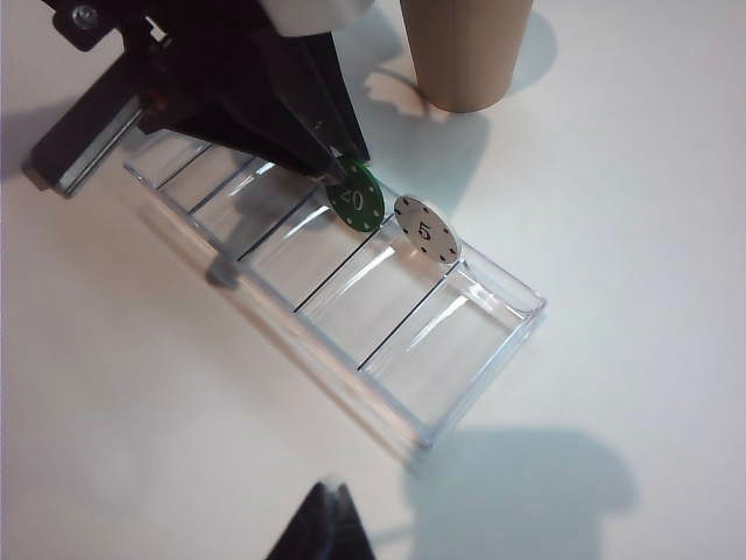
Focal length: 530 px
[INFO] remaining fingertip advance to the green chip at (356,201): 17.3 centimeters
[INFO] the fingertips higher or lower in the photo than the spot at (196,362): lower
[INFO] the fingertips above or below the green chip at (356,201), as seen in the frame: below
